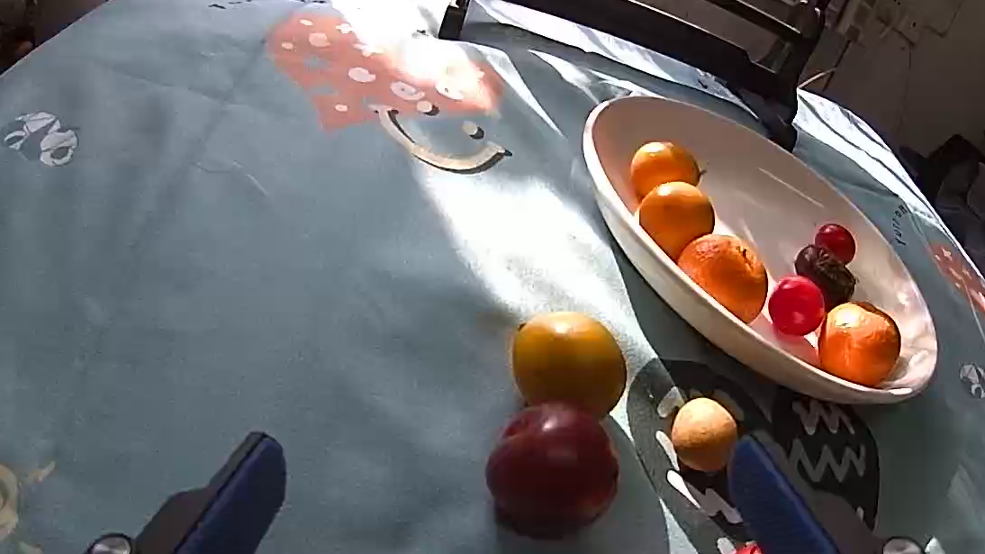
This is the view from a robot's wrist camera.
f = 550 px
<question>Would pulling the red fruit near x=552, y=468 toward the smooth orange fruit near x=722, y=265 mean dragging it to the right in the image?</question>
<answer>yes</answer>
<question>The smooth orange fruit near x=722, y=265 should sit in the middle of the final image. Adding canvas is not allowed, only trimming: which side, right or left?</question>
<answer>left</answer>
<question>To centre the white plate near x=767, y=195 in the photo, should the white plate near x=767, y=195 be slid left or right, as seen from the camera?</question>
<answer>left</answer>
